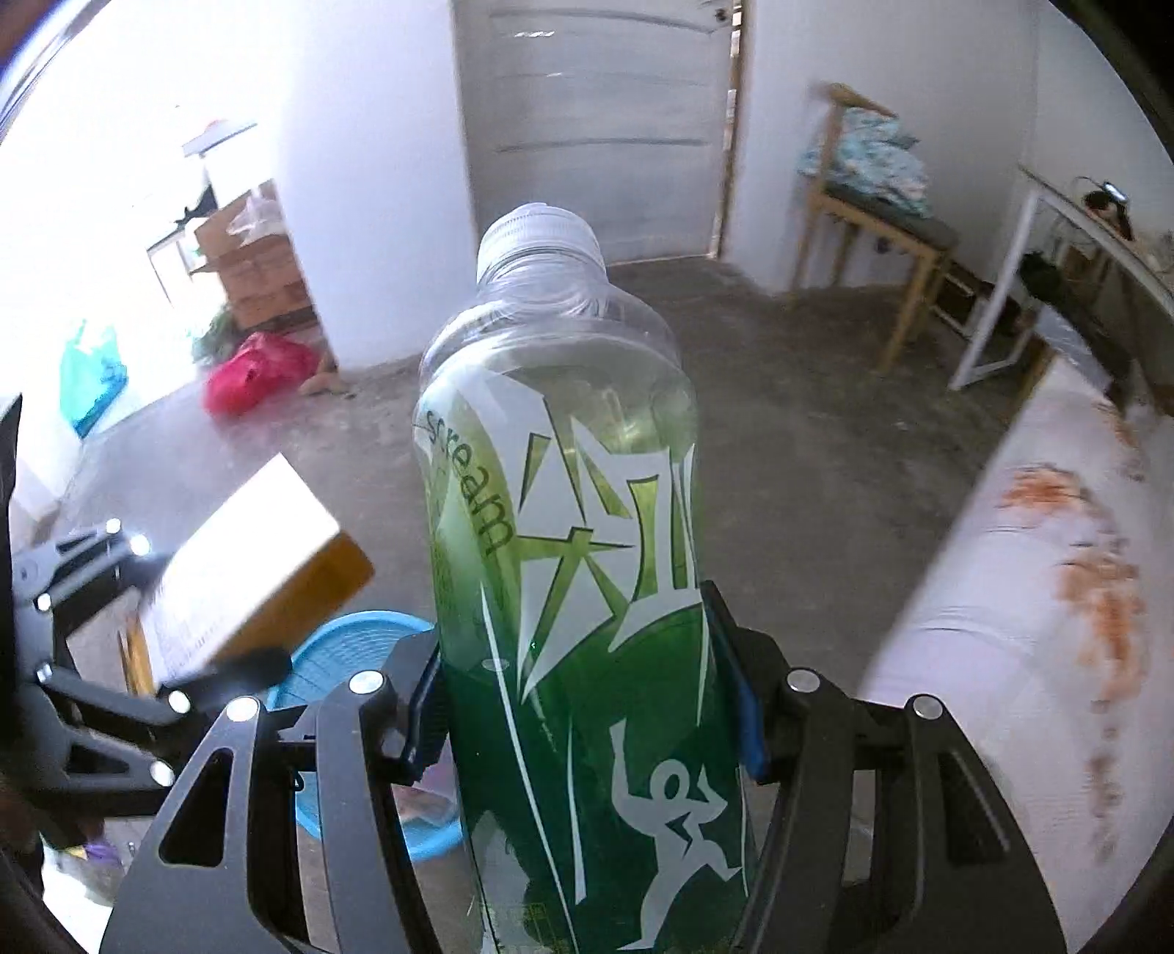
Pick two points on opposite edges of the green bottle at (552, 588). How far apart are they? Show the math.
Real size ≈ 5.5 cm
Edges: (435, 604), (698, 569)
Size in pixels = √((698 − 435)² + (604 − 569)²) = 265 px
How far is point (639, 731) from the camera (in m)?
0.07
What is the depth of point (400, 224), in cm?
76.9
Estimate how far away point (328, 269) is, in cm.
77.2
